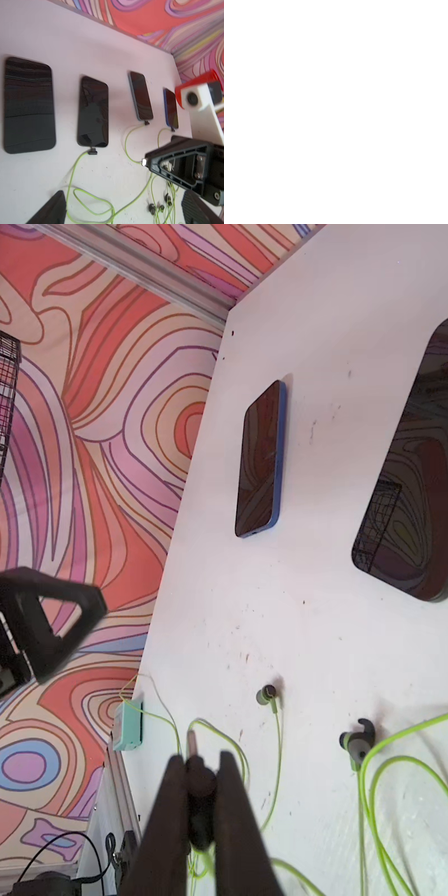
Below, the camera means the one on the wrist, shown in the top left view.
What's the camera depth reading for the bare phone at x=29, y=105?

It's about 9.4 inches away.

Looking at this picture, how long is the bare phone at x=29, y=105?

It's 5.9 inches long.

